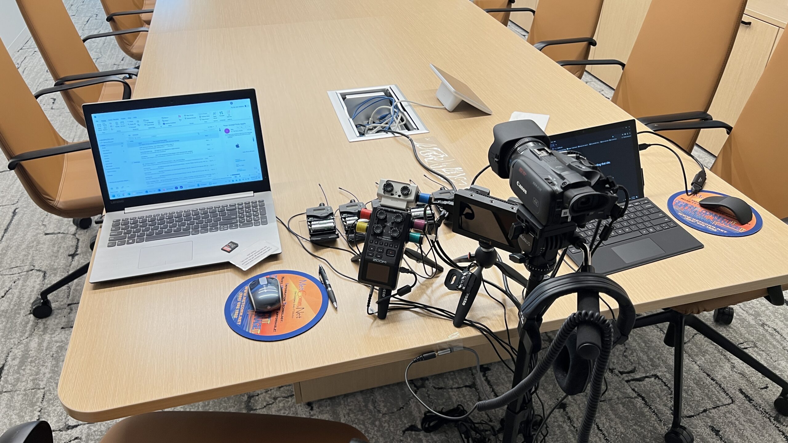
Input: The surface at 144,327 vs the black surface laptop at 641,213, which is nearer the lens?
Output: It looks like the surface at 144,327 is nearer.
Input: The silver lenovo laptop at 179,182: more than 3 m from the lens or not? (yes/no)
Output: No.
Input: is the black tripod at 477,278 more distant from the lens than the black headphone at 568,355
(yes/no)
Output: Yes.
